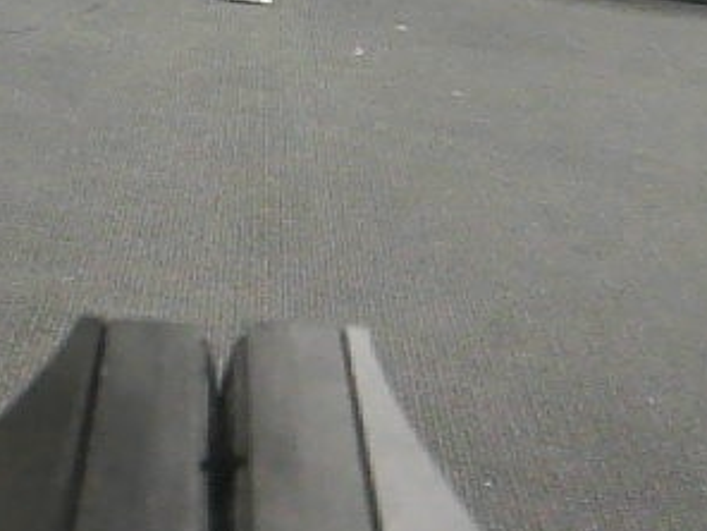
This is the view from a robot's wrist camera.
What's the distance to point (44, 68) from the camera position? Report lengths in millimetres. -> Around 598 mm.
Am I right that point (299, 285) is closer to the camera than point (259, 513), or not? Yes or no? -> No.
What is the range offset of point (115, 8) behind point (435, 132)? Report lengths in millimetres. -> Around 107 mm.
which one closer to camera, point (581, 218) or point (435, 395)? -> Point (435, 395).
